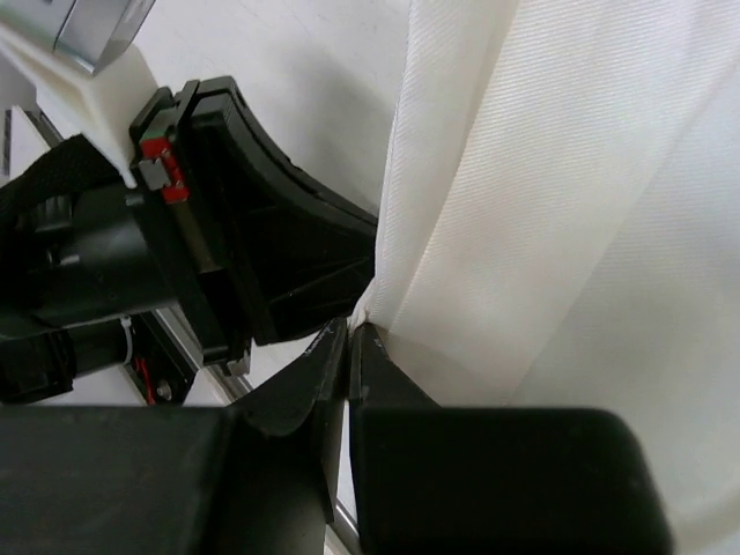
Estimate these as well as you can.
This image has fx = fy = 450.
Prompt: How far does pixel (207, 386) sit from pixel (168, 382) (centimeters)?
Response: 6.2 centimeters

Prompt: Which has the lower depth value, pixel (563, 323) or pixel (207, 386)?
Response: Pixel (563, 323)

Prompt: How far away from the viewer does pixel (720, 126) sit (centimeters)?
Response: 12.0 centimeters

Prompt: From this vantage point, how far off is pixel (645, 399) (centimeters)?
Response: 15.7 centimeters

Prompt: Range to pixel (168, 382) (centimeters)?
Response: 42.5 centimeters

